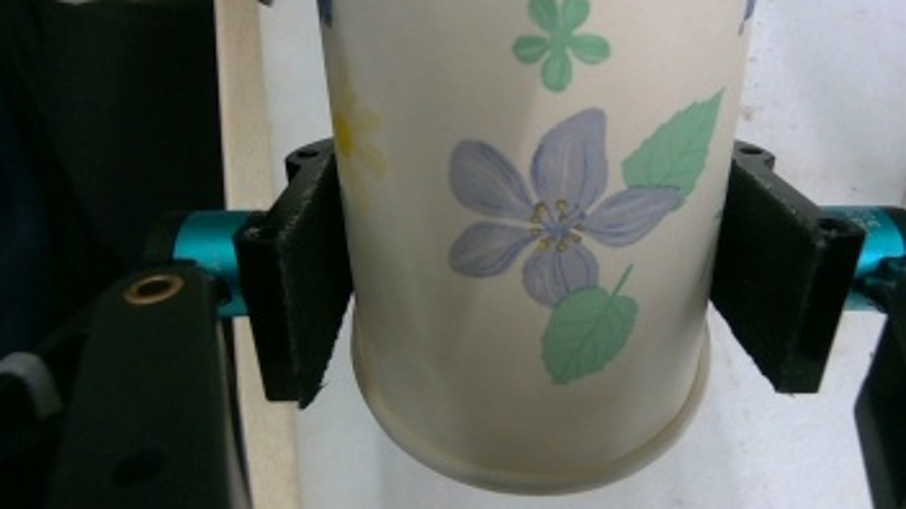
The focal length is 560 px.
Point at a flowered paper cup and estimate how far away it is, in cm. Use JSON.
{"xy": [536, 16], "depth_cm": 6.1}
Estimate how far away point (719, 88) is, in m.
0.072
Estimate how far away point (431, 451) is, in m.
0.093
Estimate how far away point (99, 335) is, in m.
0.062
